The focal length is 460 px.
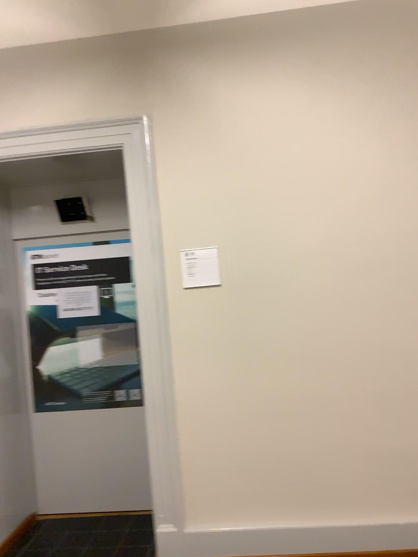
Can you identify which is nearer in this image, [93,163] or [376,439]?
[376,439]

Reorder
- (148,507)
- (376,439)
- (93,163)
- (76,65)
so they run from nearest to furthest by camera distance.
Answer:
1. (376,439)
2. (76,65)
3. (93,163)
4. (148,507)

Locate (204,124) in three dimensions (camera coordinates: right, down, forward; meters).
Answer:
(-0.02, -0.83, 2.59)

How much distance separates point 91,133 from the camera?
102 inches

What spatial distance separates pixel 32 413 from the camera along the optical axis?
3.29 metres

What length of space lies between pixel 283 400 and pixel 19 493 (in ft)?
6.26

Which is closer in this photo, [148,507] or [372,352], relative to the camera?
[372,352]

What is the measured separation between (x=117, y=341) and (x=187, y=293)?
0.93 metres

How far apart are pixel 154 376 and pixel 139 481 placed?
1.14m

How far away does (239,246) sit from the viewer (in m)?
2.57

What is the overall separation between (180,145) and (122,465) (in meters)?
2.22

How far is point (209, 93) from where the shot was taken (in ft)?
8.52

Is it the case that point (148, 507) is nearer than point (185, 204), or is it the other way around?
point (185, 204)

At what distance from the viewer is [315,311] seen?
2523mm

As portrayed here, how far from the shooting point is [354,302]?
2.51 metres

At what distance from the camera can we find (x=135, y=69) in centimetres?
263

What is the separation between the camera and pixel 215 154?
2.58 m

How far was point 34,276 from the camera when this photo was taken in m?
3.32

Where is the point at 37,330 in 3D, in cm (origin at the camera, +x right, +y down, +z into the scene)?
(-122, 42, 331)

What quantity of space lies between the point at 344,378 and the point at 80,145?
1.94 m

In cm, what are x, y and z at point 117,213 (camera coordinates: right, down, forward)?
(-63, -41, 324)

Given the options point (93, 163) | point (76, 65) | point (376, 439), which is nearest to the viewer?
point (376, 439)

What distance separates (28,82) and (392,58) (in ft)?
6.70
